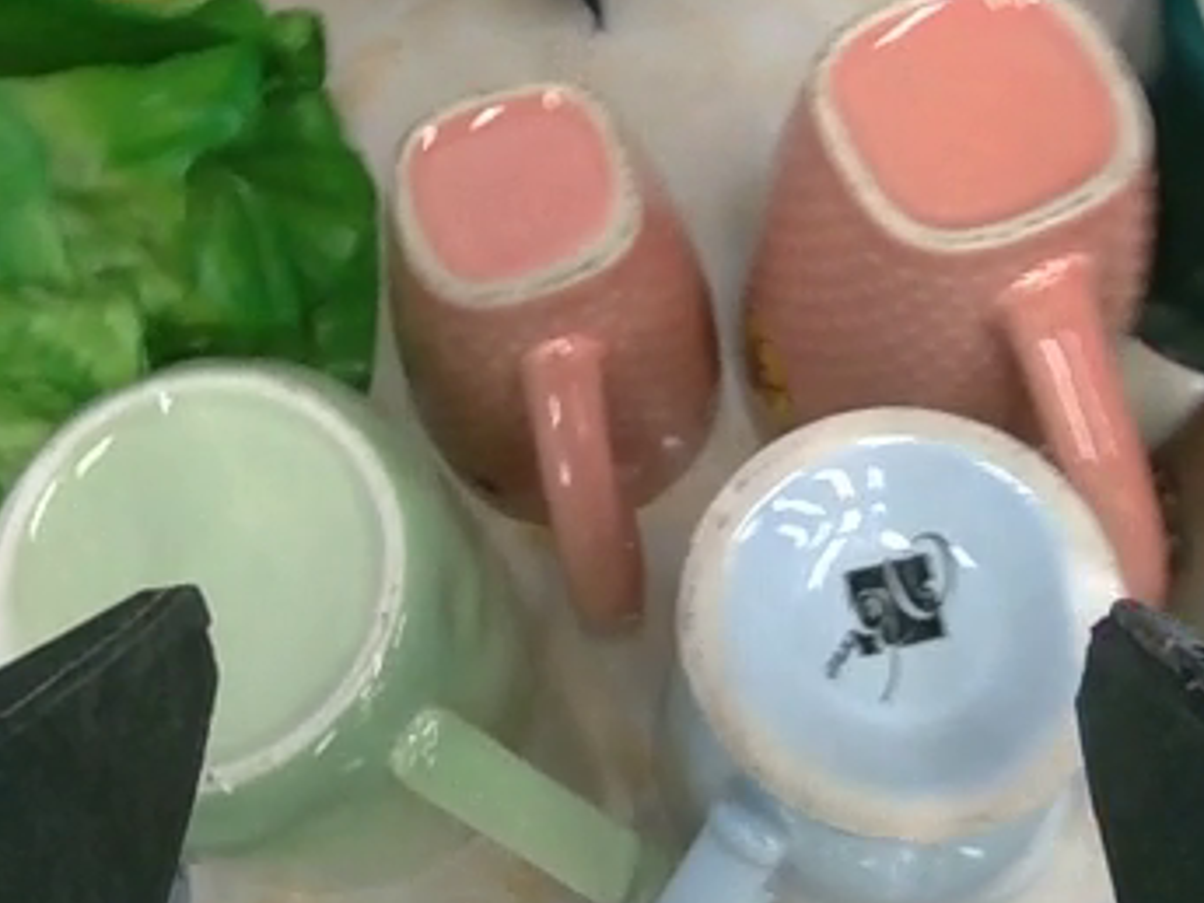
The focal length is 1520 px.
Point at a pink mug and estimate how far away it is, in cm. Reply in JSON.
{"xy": [950, 267], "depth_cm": 23.8}
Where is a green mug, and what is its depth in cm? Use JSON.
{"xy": [229, 481], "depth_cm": 25.0}
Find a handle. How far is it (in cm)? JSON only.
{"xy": [589, 516], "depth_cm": 27.4}
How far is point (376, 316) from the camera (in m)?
0.345
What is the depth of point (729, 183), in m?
0.359
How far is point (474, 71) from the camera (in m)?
0.376
